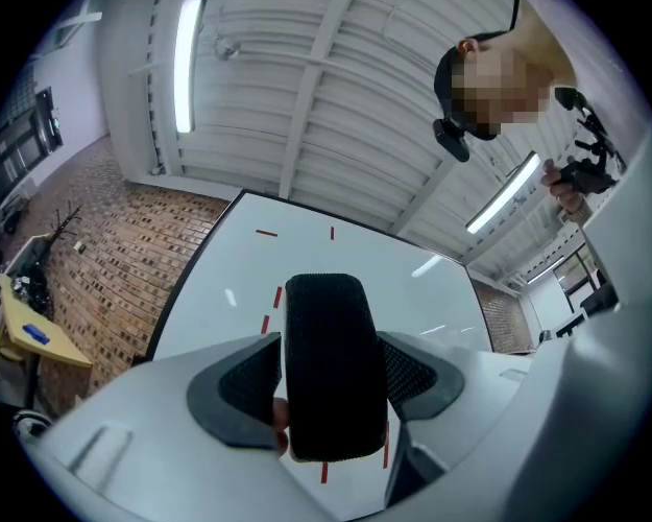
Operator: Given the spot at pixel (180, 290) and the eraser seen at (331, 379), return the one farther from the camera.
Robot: The spot at pixel (180, 290).
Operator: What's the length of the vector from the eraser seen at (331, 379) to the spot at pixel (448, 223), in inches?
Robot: Around 101.7 inches.
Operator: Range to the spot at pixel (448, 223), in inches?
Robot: Around 74.4 inches.
